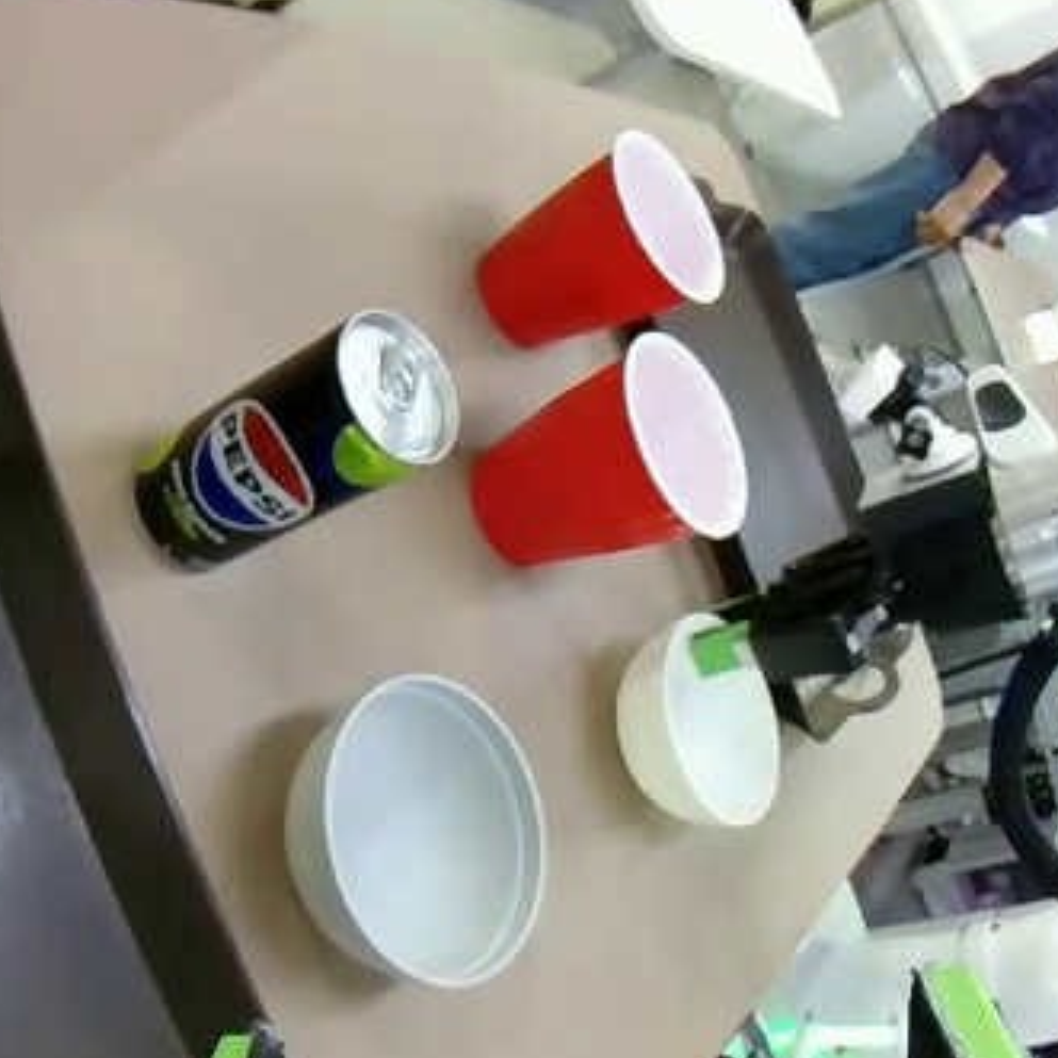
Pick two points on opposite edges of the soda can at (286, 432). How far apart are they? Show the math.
Actual size ~ 4.7 cm
Edges: (255, 382), (335, 509)
Size in pixels = sqrt((335 - 255)**2 + (509 - 382)**2) = 150 px
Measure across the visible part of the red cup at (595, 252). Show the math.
Actual size ~ 8.0 cm
Edges: (550, 200), (648, 314)
Size in pixels = sqrt((648 - 550)**2 + (314 - 200)**2) = 150 px
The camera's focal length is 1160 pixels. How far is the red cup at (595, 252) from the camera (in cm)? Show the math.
Distance = focal length * actual size / size in pixels = 1160 * 8.0 / 150 = 61.9 cm
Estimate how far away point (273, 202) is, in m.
0.510
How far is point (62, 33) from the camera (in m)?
0.420
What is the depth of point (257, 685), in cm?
43.6
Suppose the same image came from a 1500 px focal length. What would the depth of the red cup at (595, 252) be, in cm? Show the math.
Distance = focal length * actual size / size in pixels = 1500 * 8.0 / 150 = 80.0 cm
